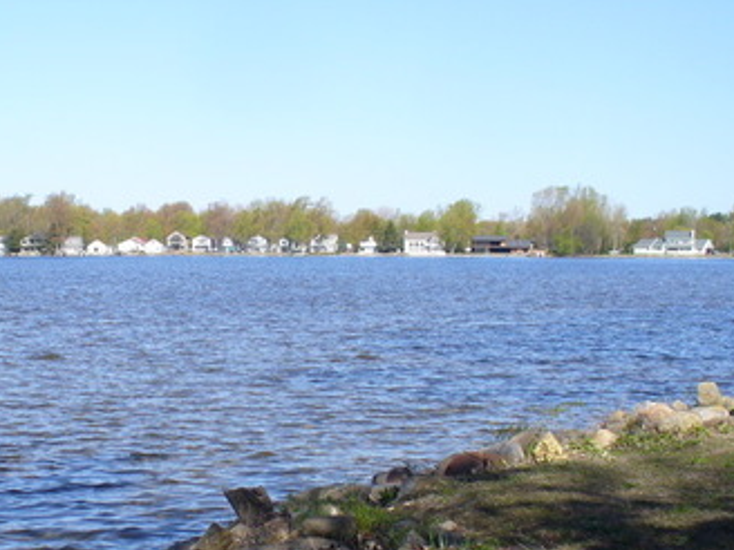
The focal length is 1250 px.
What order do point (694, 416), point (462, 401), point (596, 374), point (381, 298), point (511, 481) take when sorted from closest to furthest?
point (511, 481) → point (694, 416) → point (462, 401) → point (596, 374) → point (381, 298)

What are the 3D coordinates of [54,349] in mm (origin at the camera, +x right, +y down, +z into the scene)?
(-8665, 2069, 34145)

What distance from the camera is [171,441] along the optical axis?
18.2 metres

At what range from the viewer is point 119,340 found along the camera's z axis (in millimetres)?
37861

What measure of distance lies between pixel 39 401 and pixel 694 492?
15420mm

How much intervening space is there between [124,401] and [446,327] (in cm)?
2242

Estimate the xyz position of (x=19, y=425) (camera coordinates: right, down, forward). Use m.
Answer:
(-5.57, 2.41, 19.58)

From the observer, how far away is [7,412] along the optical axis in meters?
21.2

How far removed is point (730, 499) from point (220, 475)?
24.9 feet

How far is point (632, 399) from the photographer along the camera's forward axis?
2375cm

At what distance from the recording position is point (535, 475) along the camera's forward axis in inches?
442

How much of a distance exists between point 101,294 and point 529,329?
4044cm

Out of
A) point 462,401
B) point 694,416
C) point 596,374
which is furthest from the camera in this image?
point 596,374

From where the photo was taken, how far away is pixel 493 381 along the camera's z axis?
26566 mm

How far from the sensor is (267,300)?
220 ft

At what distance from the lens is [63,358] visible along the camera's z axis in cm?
3136

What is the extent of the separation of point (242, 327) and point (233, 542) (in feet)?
112

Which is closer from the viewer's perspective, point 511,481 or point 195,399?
point 511,481

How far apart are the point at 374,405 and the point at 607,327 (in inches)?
966

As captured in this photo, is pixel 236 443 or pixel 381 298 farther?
pixel 381 298

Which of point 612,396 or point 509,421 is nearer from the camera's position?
point 509,421

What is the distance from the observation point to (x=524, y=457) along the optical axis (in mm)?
12601

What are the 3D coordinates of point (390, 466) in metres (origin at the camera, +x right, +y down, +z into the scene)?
(0.31, 2.49, 16.25)
